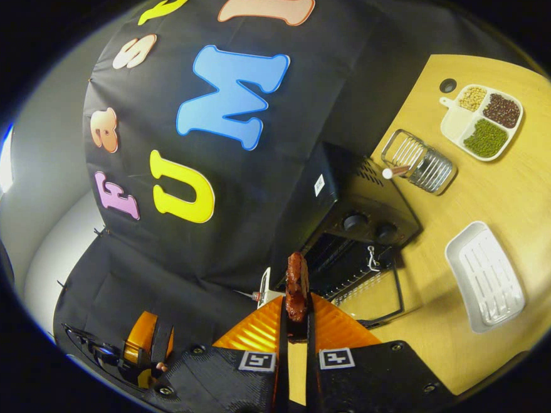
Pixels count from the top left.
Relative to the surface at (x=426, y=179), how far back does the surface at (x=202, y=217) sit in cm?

50.5 centimeters

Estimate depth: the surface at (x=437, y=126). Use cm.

28.1 centimeters

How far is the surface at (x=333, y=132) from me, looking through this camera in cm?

51.4 centimeters

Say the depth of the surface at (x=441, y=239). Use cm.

24.3 centimeters

